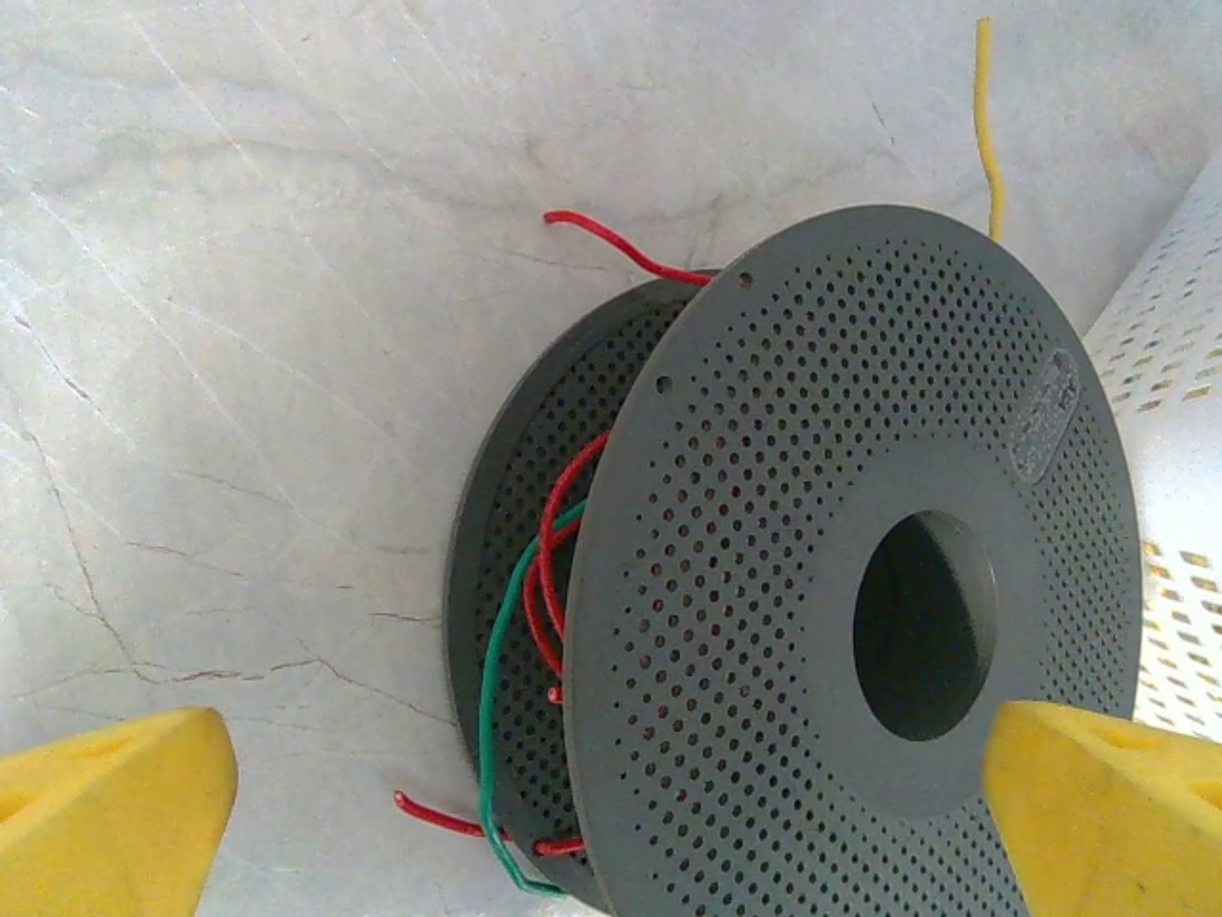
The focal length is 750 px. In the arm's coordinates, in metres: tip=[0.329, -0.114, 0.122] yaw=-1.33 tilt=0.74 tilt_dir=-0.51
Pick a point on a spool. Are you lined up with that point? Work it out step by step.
Spool: pixel (841, 574)
Where the gripper would land if lowered straight down: (378, 631)
Offset right in the picture ≈ 0.079 m
Offset up in the picture ≈ 0.016 m
Picture right, in the arm's axes = (cos(yaw), sin(yaw)) = (cos(-1.33), sin(-1.33)) = (0.238, -0.971)
Picture up, in the arm's axes = (-sin(yaw), cos(yaw)) = (0.971, 0.238)
Move = offset right × picture right + offset up × picture up = 0.079 × (0.238, -0.971) + 0.016 × (0.971, 0.238) = (0.034, -0.073) m
Target = tip + move = (0.329, -0.114) + (0.034, -0.073) = (0.363, -0.187) m
Length of the move = √(0.034² + (-0.073)²) = 0.081 m
Lined up (within 0.02 m)? 0.081 ≥ 0.02, so no
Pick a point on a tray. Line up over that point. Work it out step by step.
Tray: pixel (1165, 363)
Where the gripper would land if lowered straight down: (378, 631)
Offset right in the picture ≈ 0.246 m
Offset up in the picture ≈ 0.078 m
Picture right, in the arm's axes = (cos(yaw), sin(yaw)) = (cos(-1.33), sin(-1.33)) = (0.238, -0.971)
Picture up, in the arm's axes = (-sin(yaw), cos(yaw)) = (0.971, 0.238)
Move = offset right × picture right + offset up × picture up = 0.246 × (0.238, -0.971) + 0.078 × (0.971, 0.238) = (0.134, -0.220) m
Target = tip + move = (0.329, -0.114) + (0.134, -0.220) = (0.463, -0.334) m
Length of the move = √(0.134² + (-0.220)²) = 0.258 m
Already lined up (within 0.02 m)? 0.258 ≥ 0.02, so no
